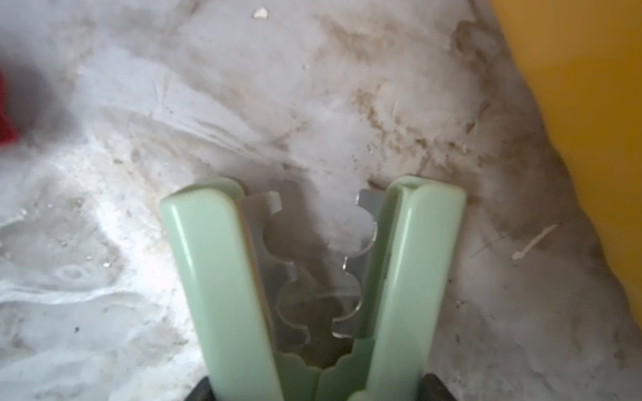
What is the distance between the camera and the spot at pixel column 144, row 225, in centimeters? 10.0 cm
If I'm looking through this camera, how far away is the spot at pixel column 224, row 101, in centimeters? 9.6 cm
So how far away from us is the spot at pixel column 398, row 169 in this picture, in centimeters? 10.4 cm
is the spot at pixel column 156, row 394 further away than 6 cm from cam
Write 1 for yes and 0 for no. 1
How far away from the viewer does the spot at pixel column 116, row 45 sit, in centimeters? 9.1 cm
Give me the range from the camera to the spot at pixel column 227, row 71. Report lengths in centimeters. 9.5 cm
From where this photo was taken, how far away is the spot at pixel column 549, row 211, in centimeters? 11.0 cm
